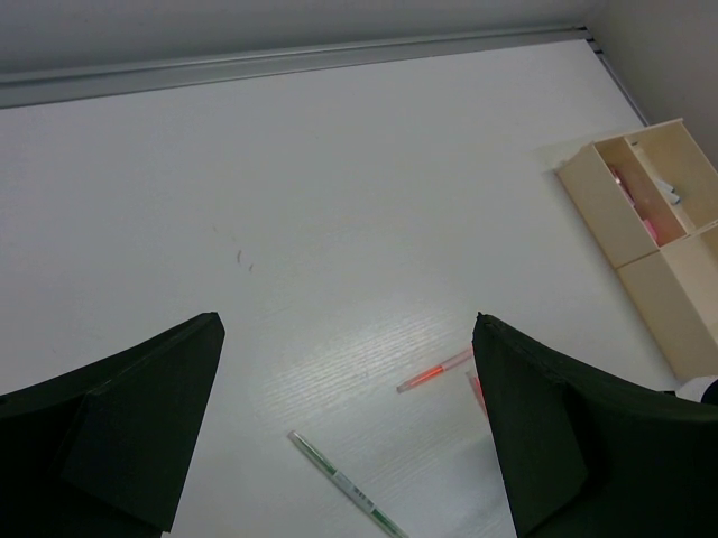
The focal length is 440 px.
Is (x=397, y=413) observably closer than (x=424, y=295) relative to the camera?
Yes

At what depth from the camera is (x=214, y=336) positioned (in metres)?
0.147

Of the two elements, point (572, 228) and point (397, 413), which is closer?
point (397, 413)

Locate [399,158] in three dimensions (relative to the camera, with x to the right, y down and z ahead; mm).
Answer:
(47, -142, 564)

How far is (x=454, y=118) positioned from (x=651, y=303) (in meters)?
0.362

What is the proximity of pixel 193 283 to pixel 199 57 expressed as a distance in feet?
0.986

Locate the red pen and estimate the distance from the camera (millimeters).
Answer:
(435,370), 471 millimeters

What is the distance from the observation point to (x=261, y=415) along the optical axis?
400 millimetres

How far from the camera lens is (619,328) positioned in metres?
0.577

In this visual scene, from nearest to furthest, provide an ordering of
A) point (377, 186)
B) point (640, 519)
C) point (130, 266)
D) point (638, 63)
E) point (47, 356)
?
point (640, 519) < point (47, 356) < point (130, 266) < point (377, 186) < point (638, 63)

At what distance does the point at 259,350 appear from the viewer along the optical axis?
1.380 ft

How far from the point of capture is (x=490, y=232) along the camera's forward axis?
0.567 m

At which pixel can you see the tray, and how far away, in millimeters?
(673,297), 544 millimeters

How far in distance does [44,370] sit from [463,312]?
1.345ft

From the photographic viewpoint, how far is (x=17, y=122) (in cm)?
42.8

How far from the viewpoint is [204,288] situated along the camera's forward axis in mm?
426

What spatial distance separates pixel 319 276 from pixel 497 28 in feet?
1.910

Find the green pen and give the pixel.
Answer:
[342,484]

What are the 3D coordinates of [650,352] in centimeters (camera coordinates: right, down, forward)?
(38.1, 11.1, 57.9)

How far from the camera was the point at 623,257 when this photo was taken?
0.587m
